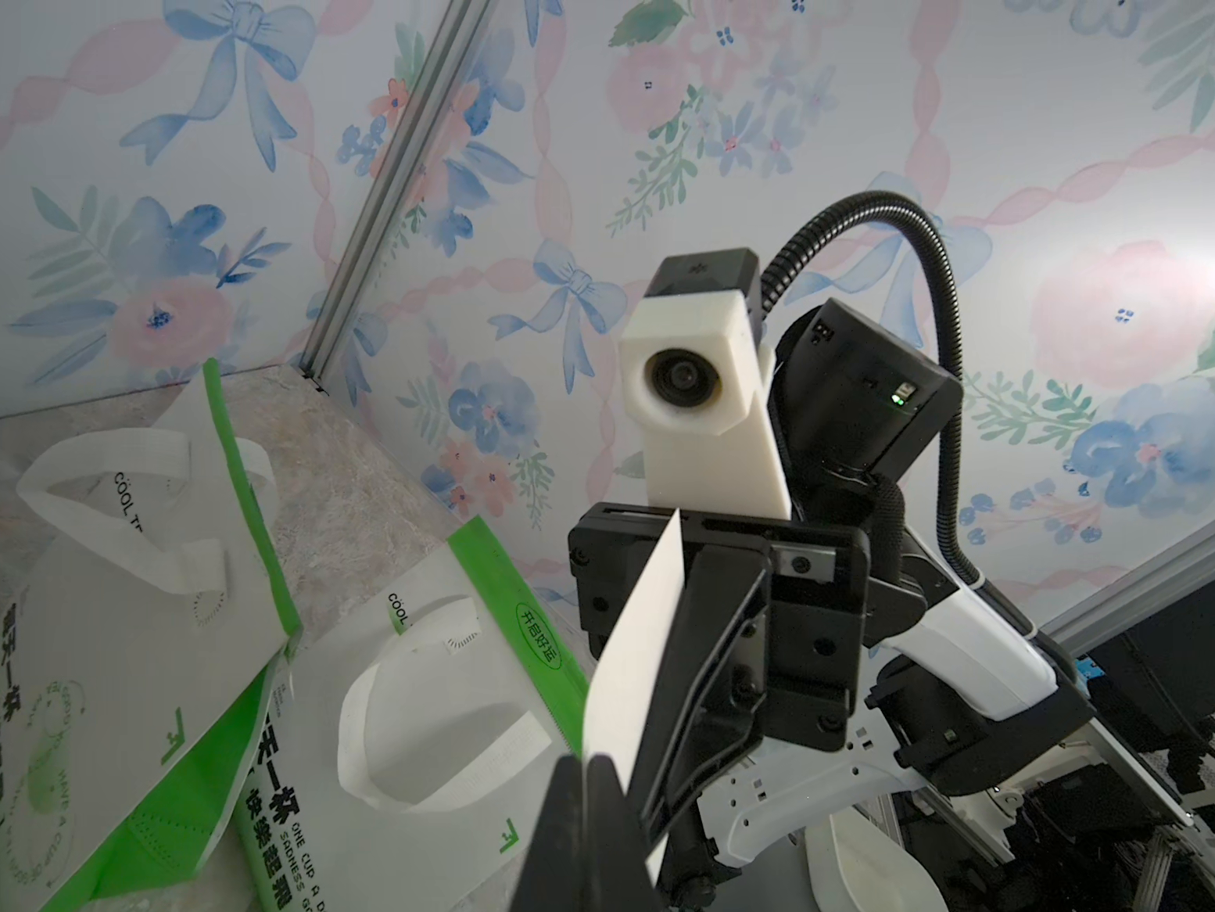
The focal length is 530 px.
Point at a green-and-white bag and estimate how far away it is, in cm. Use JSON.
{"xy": [151, 617], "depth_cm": 28.7}
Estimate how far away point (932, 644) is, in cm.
32.5
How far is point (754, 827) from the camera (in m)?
0.479
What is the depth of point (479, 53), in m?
0.651
